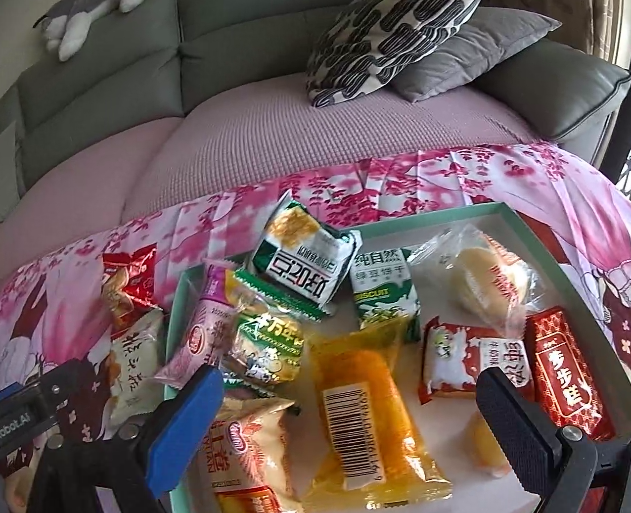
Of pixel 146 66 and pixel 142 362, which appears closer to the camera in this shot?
pixel 142 362

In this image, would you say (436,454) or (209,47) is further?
(209,47)

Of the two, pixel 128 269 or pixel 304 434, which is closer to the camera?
pixel 304 434

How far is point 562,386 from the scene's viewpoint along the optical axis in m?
0.135

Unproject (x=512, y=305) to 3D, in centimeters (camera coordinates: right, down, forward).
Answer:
(11.4, 2.7, 14.9)

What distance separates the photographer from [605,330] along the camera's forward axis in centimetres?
15.9

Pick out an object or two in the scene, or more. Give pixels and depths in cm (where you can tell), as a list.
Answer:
- yellow-orange pack (371, 409): 12.6 cm
- patterned pillow (401, 18)
- grey sofa (268, 28): 70.6 cm
- green-rimmed tray (584, 295)
- plush toy (94, 13)
- red box (566, 372): 14.1 cm

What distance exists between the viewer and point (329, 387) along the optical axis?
14.2cm

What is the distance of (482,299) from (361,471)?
119mm

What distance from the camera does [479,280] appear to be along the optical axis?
16.6cm

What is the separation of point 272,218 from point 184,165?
1.026 ft

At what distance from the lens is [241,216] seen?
0.318 m

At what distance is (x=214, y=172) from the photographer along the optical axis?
0.411m

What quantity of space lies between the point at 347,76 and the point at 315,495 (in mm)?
542

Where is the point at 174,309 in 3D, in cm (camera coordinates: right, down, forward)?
(-10.7, 3.8, 21.0)

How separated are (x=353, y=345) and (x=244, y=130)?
424mm

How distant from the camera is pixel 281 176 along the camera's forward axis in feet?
1.241

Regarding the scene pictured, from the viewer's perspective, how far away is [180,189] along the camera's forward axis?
0.407m
